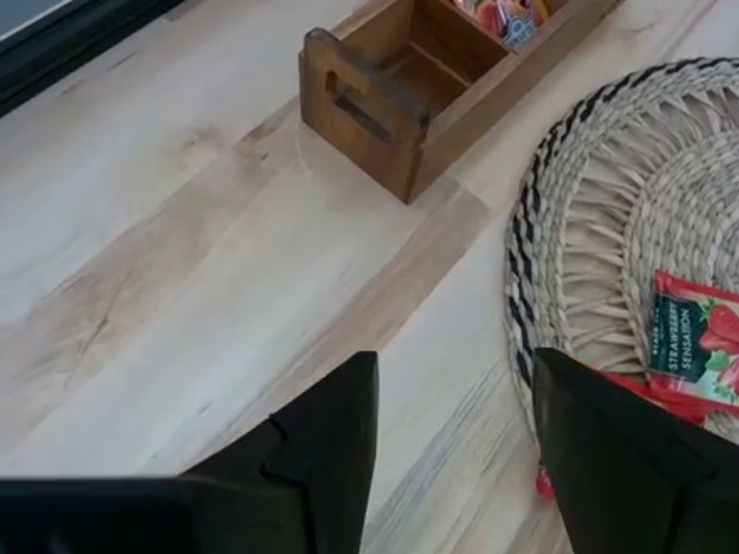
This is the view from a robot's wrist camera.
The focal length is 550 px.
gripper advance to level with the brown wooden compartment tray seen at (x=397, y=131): 16.0 cm
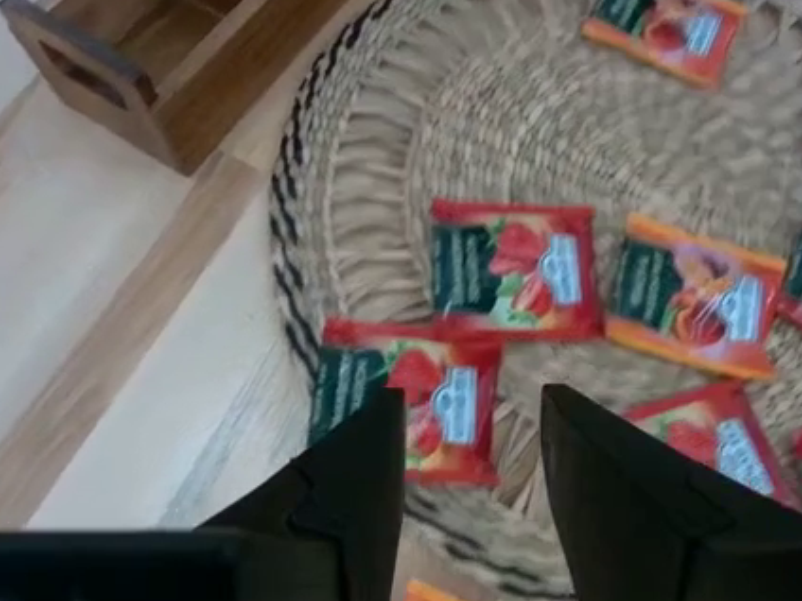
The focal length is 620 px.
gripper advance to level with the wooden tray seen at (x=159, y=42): 23.6 cm
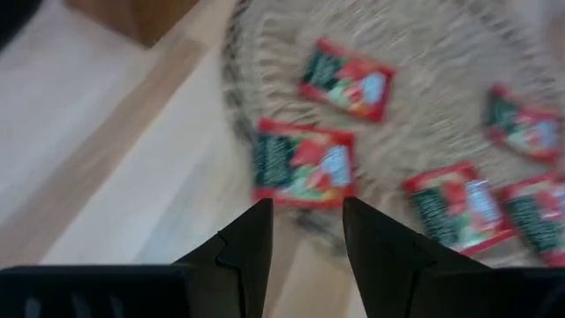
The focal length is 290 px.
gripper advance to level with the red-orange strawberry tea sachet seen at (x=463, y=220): 8.6 cm
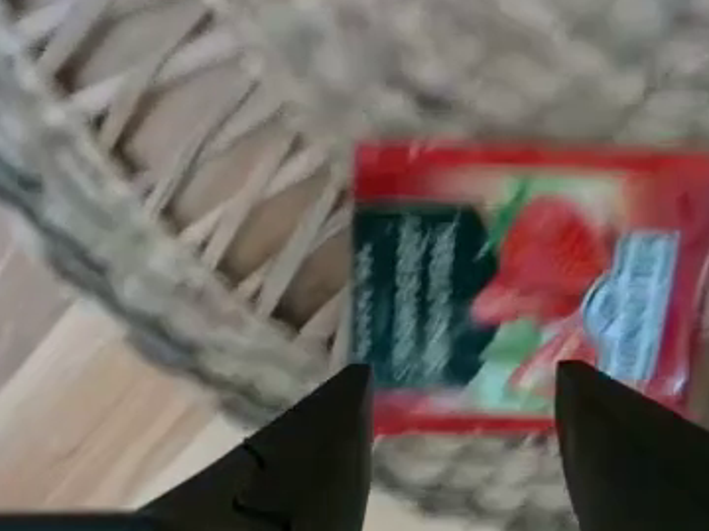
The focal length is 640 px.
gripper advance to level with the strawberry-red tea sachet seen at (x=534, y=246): 3.1 cm
